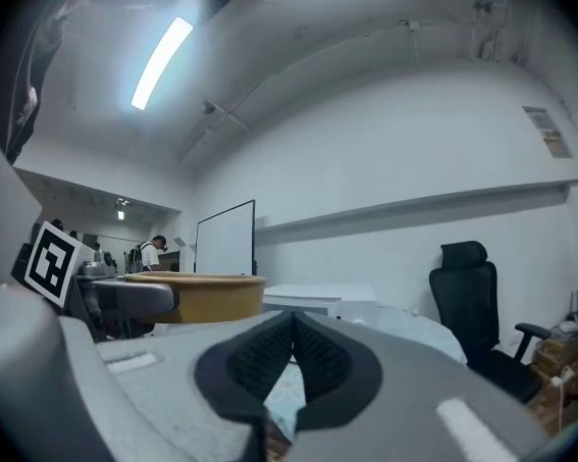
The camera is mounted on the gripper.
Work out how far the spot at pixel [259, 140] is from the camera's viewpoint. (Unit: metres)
1.87
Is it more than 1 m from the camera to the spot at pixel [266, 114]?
yep
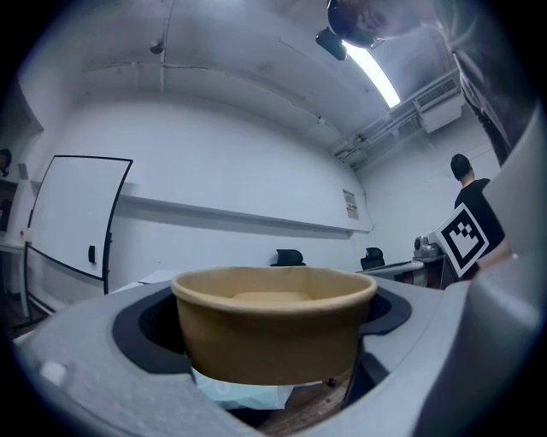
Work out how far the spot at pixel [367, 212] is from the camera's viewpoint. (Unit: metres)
2.45
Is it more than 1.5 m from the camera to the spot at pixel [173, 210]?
nope
